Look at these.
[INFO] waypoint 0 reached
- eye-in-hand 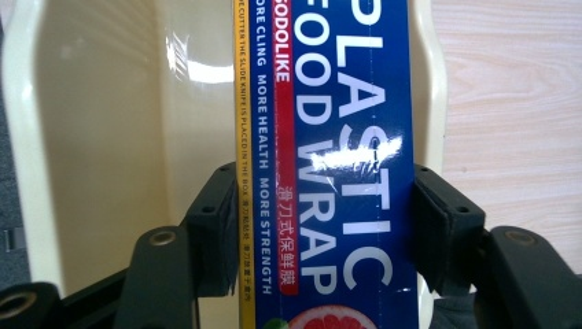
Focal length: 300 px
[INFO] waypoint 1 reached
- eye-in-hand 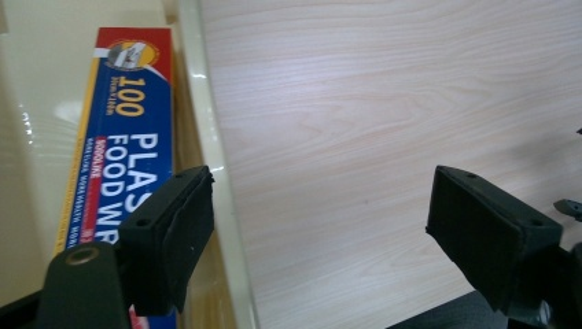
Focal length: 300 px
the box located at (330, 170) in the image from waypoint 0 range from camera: 86 mm
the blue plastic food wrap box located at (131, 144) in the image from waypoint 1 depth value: 166 mm
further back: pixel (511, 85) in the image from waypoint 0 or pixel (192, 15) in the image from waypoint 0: pixel (511, 85) in the image from waypoint 0
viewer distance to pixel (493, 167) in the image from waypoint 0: 331 mm
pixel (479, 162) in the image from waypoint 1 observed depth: 379 mm
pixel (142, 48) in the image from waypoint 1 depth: 202 mm
